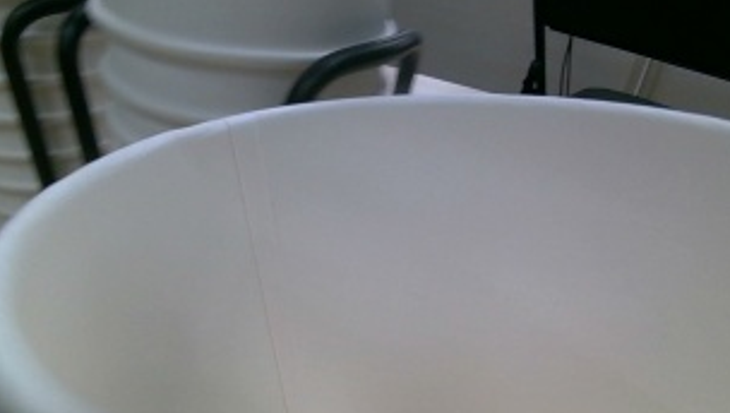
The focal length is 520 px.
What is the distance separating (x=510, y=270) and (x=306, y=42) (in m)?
0.076

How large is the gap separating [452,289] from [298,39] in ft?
0.242

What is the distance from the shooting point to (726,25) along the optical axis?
76.7 cm

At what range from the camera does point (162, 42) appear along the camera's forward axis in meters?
0.124

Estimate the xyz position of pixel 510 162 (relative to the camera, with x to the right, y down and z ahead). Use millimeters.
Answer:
(24, -7, 86)

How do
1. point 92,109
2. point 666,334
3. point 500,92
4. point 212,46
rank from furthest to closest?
1. point 500,92
2. point 92,109
3. point 212,46
4. point 666,334

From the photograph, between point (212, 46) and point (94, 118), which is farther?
point (94, 118)

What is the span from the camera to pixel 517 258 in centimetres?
8.8

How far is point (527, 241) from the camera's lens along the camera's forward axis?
0.285ft

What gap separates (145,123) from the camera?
138 mm

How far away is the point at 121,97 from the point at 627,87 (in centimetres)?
149.1

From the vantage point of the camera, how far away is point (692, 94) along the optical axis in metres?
1.324

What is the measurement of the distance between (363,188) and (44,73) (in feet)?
0.492

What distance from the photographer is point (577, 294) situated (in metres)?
0.085

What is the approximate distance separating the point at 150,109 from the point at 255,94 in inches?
1.10

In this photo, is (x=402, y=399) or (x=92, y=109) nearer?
(x=402, y=399)

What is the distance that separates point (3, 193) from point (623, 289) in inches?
8.72

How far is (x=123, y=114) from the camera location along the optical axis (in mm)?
142

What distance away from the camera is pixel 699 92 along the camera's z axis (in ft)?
4.307

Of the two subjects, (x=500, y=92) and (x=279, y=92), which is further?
(x=500, y=92)

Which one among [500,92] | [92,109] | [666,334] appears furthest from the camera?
[500,92]

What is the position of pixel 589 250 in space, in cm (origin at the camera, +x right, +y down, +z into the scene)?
(3.6, 0.7, 8.4)

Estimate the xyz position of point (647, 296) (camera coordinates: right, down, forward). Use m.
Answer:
(0.043, 0.014, 0.079)
